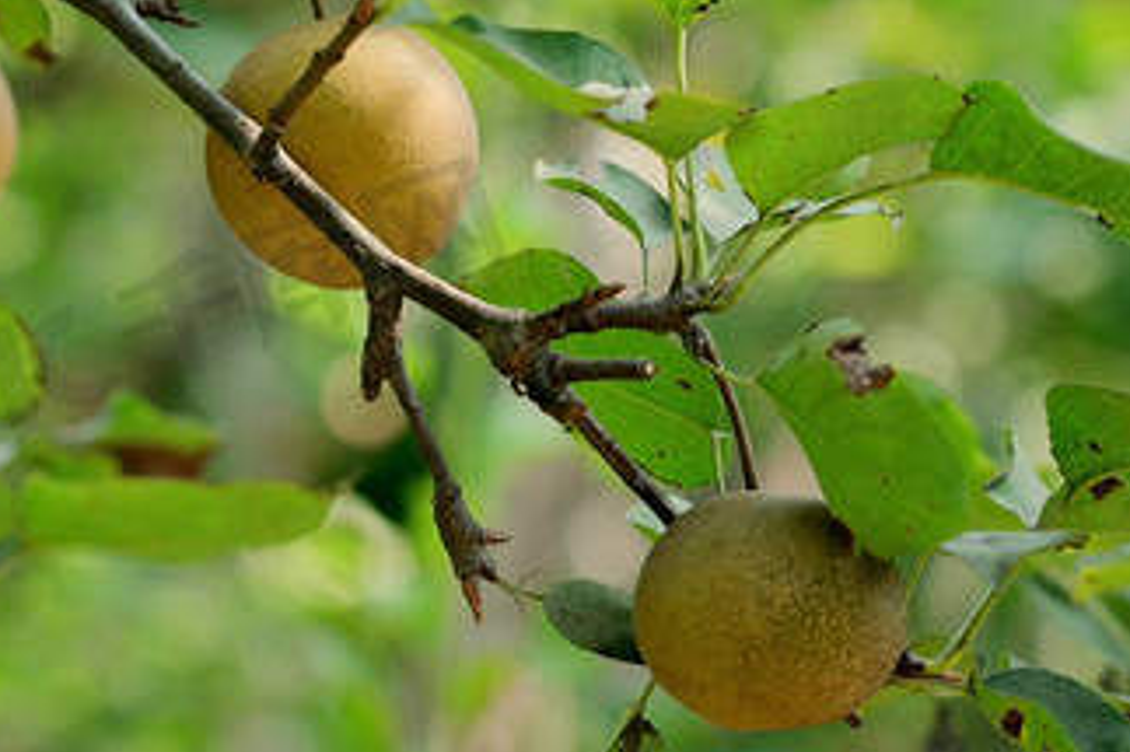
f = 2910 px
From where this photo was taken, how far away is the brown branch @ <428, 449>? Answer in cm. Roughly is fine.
Somewhere near 74 cm.
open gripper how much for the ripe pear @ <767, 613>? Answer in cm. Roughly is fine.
That'd be about 7 cm.
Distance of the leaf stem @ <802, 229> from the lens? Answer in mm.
791 mm.
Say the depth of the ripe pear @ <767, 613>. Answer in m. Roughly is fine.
Maybe 0.74 m.
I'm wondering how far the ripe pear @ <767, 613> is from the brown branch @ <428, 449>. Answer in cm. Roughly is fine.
Best guess: 10 cm.
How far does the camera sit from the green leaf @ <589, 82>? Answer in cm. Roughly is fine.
78 cm from the camera.
